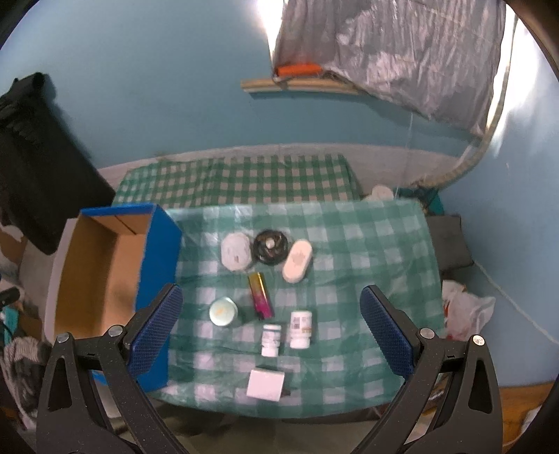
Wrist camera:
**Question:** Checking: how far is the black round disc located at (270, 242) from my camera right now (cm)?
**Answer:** Looks like 35.5 cm.

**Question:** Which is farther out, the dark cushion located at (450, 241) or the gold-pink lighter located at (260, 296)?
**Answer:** The dark cushion is further away.

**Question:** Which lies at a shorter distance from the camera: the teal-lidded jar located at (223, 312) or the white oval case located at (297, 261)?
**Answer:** I'd say the teal-lidded jar.

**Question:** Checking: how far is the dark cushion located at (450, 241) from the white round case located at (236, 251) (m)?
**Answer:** That's roughly 1.027 m.

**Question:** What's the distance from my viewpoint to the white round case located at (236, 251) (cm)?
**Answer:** Somewhere near 35.9 cm.

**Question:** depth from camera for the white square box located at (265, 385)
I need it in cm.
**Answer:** 24.9 cm.

